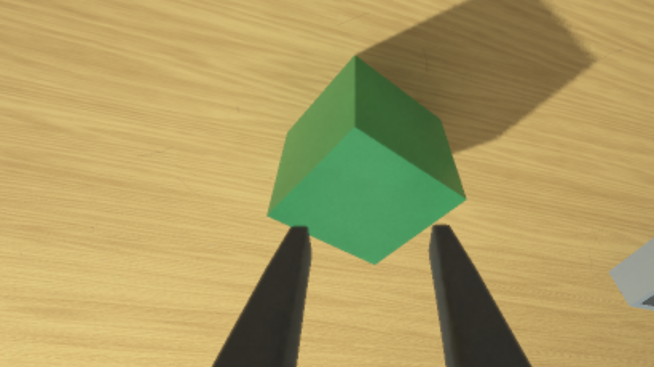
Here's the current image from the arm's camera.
The distance separating the block from the fingertips is 3.0 centimeters.
The remaining forward travel before the fingers are even with pixel <160, 311> is 8.1 centimeters.
Seen from the wrist camera, pixel <160, 311> is offset from the fingertips by 16.0 centimeters to the left.
In the gripper's forward direction, the gap from the tips to pixel <555, 225> measures 8.7 centimeters.
